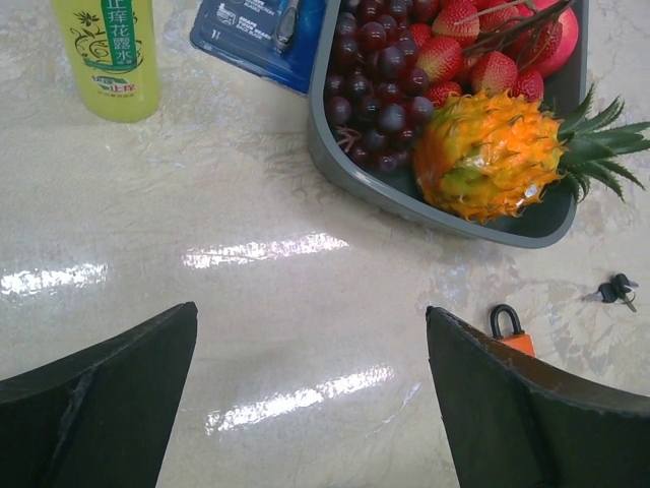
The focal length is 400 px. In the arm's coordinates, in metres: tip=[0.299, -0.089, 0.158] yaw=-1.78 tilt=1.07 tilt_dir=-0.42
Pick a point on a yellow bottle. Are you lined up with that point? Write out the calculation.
Yellow bottle: at (107, 35)
Going straight down, the gripper lands at: (244, 318)
Error right in the picture ≈ -0.087 m
Error up in the picture ≈ 0.132 m
Picture right, in the arm's axes = (cos(yaw), sin(yaw)) = (cos(-1.78), sin(-1.78)) = (-0.208, -0.978)
Picture up, in the arm's axes = (-sin(yaw), cos(yaw)) = (0.978, -0.208)
Move = error right × picture right + error up × picture up = -0.087 × (-0.208, -0.978) + 0.132 × (0.978, -0.208) = (0.147, 0.058) m
Target = tip + move = (0.299, -0.089) + (0.147, 0.058) = (0.446, -0.031) m
Length of the move = √(0.147² + 0.058²) = 0.158 m
Lined up (within 0.02 m)? 0.158 ≥ 0.02, so no
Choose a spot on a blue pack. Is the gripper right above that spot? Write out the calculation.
Blue pack: at (267, 38)
Going straight down, the gripper lands at: (244, 318)
Error right in the picture ≈ 0.008 m
Error up in the picture ≈ 0.223 m
Picture right, in the arm's axes = (cos(yaw), sin(yaw)) = (cos(-1.78), sin(-1.78)) = (-0.208, -0.978)
Picture up, in the arm's axes = (-sin(yaw), cos(yaw)) = (0.978, -0.208)
Move = error right × picture right + error up × picture up = 0.008 × (-0.208, -0.978) + 0.223 × (0.978, -0.208) = (0.216, -0.054) m
Target = tip + move = (0.299, -0.089) + (0.216, -0.054) = (0.515, -0.143) m
Length of the move = √(0.216² + (-0.054)²) = 0.223 m
Lined up (within 0.02 m)? 0.223 ≥ 0.02, so no
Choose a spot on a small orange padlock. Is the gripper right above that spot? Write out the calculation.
Small orange padlock: at (520, 340)
Going straight down, the gripper lands at: (244, 318)
Error right in the picture ≈ 0.242 m
Error up in the picture ≈ -0.019 m
Picture right, in the arm's axes = (cos(yaw), sin(yaw)) = (cos(-1.78), sin(-1.78)) = (-0.208, -0.978)
Picture up, in the arm's axes = (-sin(yaw), cos(yaw)) = (0.978, -0.208)
Move = error right × picture right + error up × picture up = 0.242 × (-0.208, -0.978) + (-0.019) × (0.978, -0.208) = (-0.069, -0.233) m
Target = tip + move = (0.299, -0.089) + (-0.069, -0.233) = (0.230, -0.322) m
Length of the move = √((-0.069)² + (-0.233)²) = 0.243 m
Lined up (within 0.02 m)? 0.243 ≥ 0.02, so no
